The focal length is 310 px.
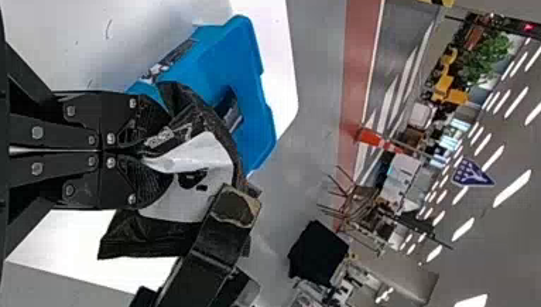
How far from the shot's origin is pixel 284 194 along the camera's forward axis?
11.578ft

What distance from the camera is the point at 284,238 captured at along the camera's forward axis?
4.251m

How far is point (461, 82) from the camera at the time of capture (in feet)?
29.748

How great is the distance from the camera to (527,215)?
14.203ft

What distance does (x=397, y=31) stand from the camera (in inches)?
172.44

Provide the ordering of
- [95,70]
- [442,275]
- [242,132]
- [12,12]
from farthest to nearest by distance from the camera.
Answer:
1. [442,275]
2. [242,132]
3. [95,70]
4. [12,12]

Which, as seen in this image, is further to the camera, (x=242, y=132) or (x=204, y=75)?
(x=242, y=132)

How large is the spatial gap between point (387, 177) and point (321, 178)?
4.530 m

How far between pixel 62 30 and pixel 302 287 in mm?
6554

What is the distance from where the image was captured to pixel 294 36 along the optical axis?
2.237 m

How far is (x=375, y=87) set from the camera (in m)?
4.692

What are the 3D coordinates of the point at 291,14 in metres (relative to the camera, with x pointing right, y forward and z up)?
(0.144, 2.092, 0.956)

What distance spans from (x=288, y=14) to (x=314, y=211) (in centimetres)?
345.8

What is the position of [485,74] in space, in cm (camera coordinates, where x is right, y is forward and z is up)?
(623.1, 887.7, 230.6)

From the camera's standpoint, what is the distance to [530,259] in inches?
149.36

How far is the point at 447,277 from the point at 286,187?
4.533 meters

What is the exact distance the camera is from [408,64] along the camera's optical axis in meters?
6.006

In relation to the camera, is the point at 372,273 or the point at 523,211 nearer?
the point at 523,211

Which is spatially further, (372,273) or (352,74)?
(372,273)

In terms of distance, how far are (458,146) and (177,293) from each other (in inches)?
400.49

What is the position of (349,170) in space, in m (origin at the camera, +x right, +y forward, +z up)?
(1.476, 5.762, -0.316)

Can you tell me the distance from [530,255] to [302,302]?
3.934 metres

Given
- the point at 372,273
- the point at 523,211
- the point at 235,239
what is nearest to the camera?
the point at 235,239
